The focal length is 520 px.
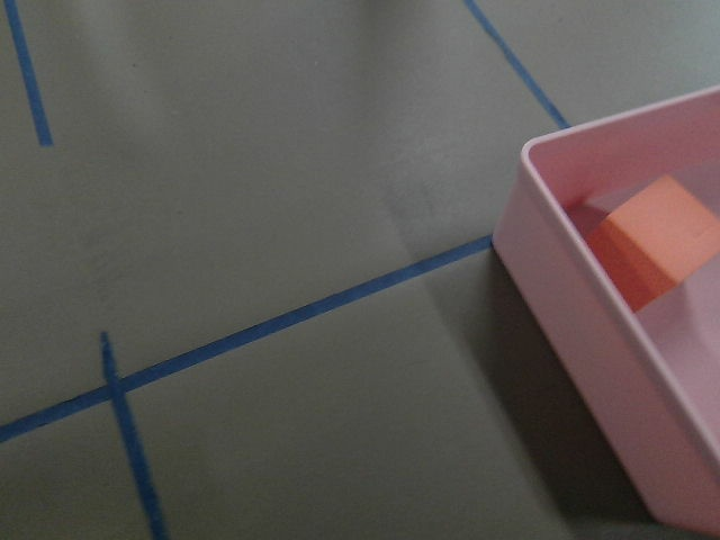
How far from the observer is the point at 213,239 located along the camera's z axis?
1.249 ft

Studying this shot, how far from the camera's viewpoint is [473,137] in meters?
0.43

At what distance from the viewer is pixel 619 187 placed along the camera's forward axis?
0.41 meters

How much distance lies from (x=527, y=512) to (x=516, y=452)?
3.5 centimetres

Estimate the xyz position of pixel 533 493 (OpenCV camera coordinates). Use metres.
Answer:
(0.108, 0.138, 0.324)

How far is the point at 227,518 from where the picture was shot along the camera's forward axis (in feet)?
1.01

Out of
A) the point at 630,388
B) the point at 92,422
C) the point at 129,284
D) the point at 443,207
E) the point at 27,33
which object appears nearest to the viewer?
the point at 630,388

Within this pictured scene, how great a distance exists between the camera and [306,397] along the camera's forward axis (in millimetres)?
339

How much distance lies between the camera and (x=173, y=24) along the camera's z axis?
1.516 ft

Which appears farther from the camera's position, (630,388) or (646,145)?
(646,145)

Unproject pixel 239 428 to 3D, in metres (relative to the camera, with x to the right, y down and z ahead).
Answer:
(-0.076, 0.098, 0.329)

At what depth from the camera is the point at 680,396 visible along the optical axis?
0.26 metres

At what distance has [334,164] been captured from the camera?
16.28 inches

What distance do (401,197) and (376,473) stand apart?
20.1cm

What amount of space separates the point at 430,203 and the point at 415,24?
19.1cm

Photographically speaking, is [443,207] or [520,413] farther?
[443,207]

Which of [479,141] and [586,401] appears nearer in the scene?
[586,401]

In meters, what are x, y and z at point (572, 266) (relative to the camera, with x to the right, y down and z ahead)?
(0.122, -0.004, 0.301)

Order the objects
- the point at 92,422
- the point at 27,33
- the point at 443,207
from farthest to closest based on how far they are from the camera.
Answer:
the point at 27,33
the point at 443,207
the point at 92,422

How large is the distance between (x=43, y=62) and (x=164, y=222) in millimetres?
193

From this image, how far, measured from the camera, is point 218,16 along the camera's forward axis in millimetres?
469

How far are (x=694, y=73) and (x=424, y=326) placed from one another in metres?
0.36

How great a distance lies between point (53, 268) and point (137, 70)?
185 millimetres
